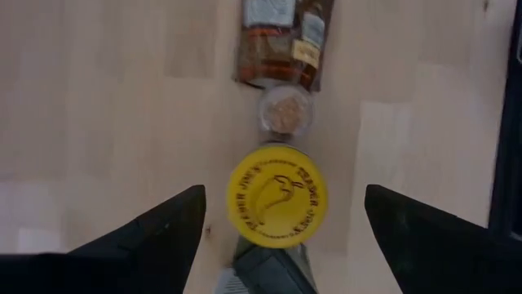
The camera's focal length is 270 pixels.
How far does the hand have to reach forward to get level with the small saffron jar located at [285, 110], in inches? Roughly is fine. 3 inches
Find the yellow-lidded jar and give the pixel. [277, 194]
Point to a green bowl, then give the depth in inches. Not in this picture
